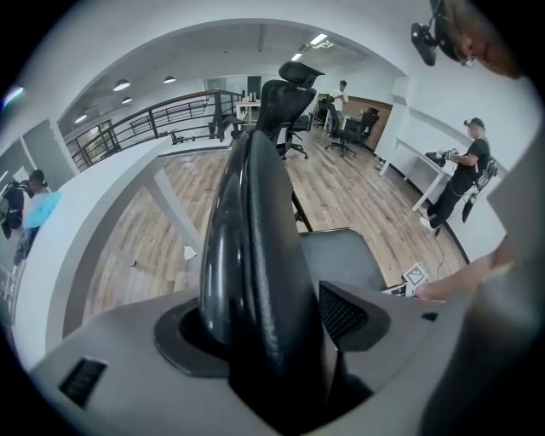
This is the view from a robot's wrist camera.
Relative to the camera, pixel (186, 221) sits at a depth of 429 mm.
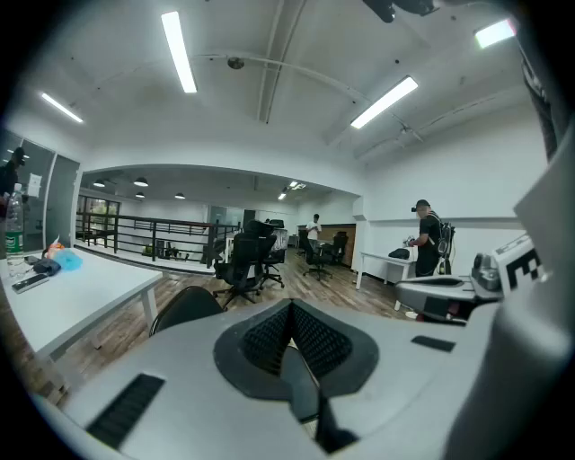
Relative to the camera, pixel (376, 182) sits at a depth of 3007 mm.
